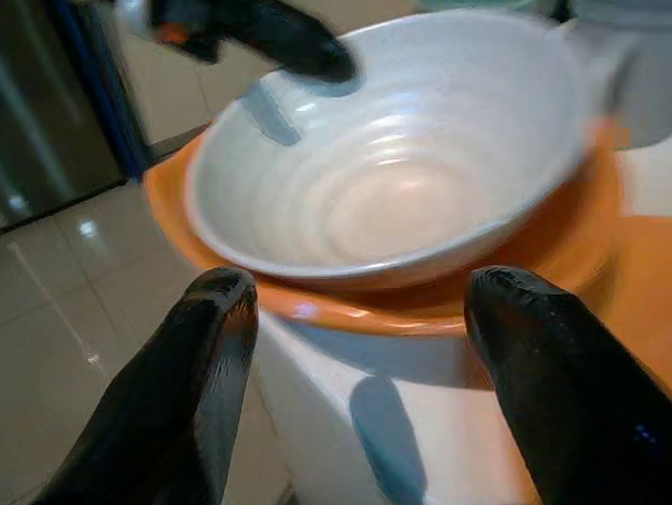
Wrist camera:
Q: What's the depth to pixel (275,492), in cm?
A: Roughly 86.6 cm from the viewpoint.
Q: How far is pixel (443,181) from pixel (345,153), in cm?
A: That's roughly 5.4 cm.
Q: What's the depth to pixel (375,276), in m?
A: 0.137 m from the camera.
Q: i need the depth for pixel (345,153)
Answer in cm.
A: Approximately 23.8 cm.
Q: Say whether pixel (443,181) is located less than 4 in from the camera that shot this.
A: No.
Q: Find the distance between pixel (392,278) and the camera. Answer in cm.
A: That's 14.2 cm.
